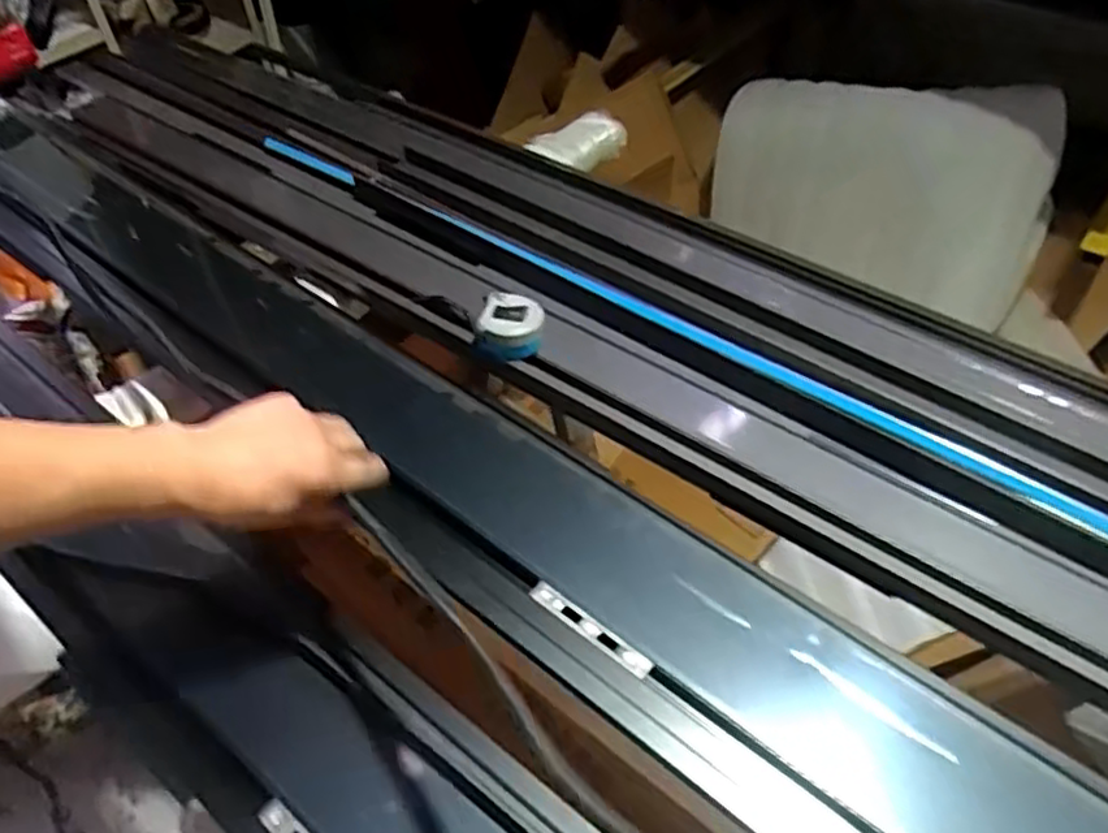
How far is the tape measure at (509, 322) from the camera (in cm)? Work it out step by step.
Edges: (473, 327), (543, 326)
Real size ≈ 7.2 cm
Size in pixels = √((543 − 473)² + (327 − 326)²) = 70 px
Focal length ≈ 840 px
Depth = focal length × real size / size in pixels = 840 × 7.2 / 70 = 86.4 cm
